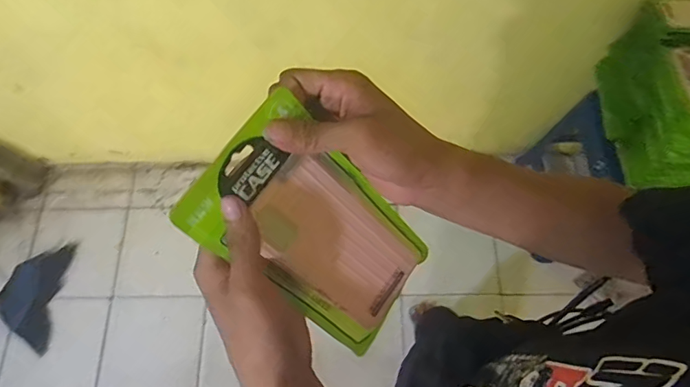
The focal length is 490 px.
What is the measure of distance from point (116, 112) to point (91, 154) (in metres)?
0.32

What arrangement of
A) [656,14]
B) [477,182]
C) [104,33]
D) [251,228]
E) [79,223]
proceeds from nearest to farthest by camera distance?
[251,228] < [477,182] < [656,14] < [104,33] < [79,223]

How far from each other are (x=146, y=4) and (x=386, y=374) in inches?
46.72

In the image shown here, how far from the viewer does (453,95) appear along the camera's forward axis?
1.39 m

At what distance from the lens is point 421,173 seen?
0.34 metres

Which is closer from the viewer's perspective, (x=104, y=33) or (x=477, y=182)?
(x=477, y=182)

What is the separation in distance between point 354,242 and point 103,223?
149.8 centimetres

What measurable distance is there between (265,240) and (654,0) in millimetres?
1109

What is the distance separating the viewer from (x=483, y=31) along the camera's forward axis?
1.21m

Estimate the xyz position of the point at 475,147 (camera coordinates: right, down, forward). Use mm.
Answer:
(413, -146, 1544)

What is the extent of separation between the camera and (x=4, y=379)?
4.660 ft

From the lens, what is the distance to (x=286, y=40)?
47.41 inches

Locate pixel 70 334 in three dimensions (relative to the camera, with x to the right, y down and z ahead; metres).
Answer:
(-0.824, 0.424, 1.468)

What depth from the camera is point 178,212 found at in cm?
30.9

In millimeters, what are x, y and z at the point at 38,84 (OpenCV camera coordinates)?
(-829, -295, 1326)

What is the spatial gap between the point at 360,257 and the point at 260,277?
0.351ft

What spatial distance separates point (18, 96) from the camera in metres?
1.35

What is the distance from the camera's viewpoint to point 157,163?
1.71 meters

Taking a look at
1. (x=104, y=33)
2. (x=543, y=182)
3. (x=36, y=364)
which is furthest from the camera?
(x=36, y=364)

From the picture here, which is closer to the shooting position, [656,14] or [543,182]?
[543,182]

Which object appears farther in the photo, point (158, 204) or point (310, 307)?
point (158, 204)

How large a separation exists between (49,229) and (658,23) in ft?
5.95

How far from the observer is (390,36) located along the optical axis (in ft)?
3.95
